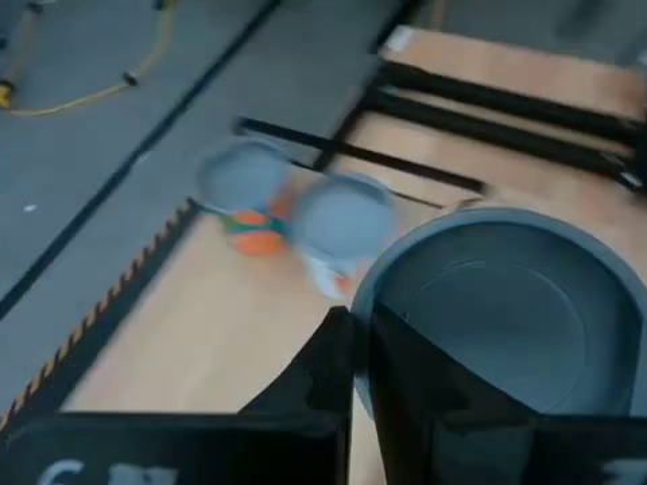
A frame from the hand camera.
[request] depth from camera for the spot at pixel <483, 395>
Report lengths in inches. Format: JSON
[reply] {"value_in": 2.5}
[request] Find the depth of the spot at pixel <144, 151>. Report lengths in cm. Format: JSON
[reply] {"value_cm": 190.3}
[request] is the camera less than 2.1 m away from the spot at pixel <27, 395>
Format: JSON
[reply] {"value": true}
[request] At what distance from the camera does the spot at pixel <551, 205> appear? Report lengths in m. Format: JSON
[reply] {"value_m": 0.471}
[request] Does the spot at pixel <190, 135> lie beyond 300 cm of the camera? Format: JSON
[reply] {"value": false}
